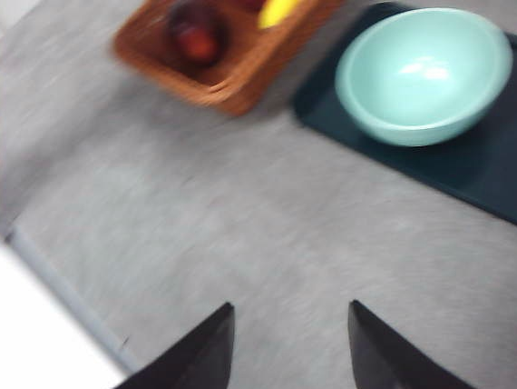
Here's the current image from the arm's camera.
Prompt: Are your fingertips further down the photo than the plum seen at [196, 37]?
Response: Yes.

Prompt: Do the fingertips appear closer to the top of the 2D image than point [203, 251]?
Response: No.

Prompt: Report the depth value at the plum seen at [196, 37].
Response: Roughly 42.7 cm.

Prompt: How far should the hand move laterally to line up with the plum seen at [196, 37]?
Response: 9.7 cm to the left, more or less.

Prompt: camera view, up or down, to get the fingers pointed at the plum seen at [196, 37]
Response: The answer is up.

